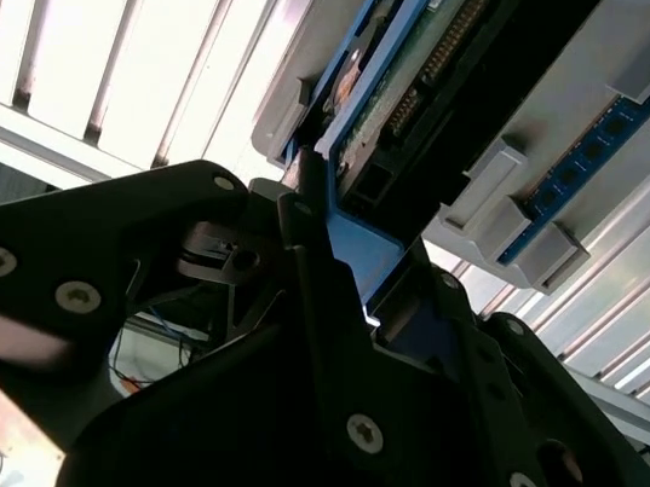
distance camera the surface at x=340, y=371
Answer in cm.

Close to 7.4 cm.

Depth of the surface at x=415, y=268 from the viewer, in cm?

13.3 cm or so.

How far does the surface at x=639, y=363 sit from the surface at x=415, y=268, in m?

The distance is about 0.326 m.

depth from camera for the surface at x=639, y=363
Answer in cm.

36.6 cm.

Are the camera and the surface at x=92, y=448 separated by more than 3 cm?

yes

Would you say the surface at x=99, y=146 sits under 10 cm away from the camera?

no

